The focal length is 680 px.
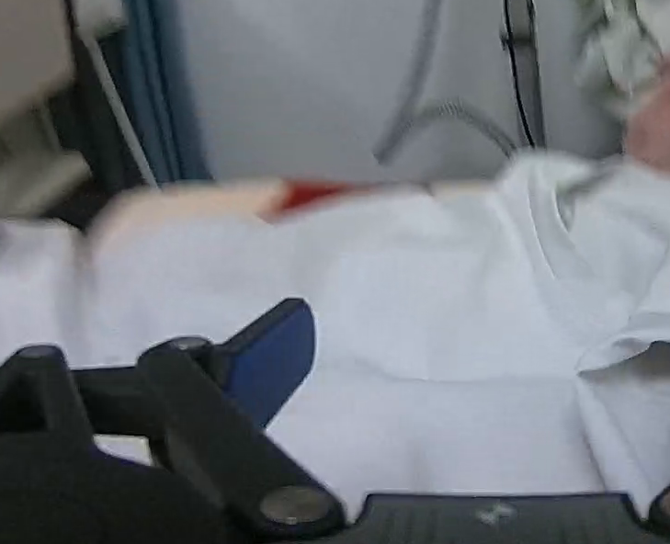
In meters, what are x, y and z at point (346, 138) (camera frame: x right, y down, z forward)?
(0.027, -0.332, 1.683)

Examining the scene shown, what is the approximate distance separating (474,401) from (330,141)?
147.6 centimetres

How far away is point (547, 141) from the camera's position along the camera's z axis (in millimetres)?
1295

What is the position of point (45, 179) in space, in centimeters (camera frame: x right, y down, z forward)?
(-60.8, -16.1, 131.9)

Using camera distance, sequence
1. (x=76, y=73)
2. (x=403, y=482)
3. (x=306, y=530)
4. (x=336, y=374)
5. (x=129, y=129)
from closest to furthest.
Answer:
(x=306, y=530)
(x=403, y=482)
(x=336, y=374)
(x=76, y=73)
(x=129, y=129)

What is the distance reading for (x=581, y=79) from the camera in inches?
38.87

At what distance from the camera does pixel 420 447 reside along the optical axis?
0.886 feet

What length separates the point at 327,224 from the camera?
0.363m

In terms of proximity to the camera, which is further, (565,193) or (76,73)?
(76,73)

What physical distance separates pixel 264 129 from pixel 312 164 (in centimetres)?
15.7

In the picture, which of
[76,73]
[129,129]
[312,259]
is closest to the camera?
[312,259]

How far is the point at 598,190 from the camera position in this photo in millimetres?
334

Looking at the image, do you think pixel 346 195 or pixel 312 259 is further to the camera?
pixel 346 195

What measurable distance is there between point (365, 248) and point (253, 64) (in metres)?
1.430

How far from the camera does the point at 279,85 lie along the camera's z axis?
5.475 feet

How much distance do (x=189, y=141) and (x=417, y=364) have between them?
1.638 m

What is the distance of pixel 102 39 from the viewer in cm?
156.4

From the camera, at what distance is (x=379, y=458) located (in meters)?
0.270

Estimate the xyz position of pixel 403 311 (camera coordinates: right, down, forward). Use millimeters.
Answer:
(32, 19, 324)

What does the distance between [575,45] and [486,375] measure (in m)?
1.093

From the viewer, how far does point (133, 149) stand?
164.0 cm

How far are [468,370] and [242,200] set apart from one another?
202mm

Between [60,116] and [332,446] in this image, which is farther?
[60,116]
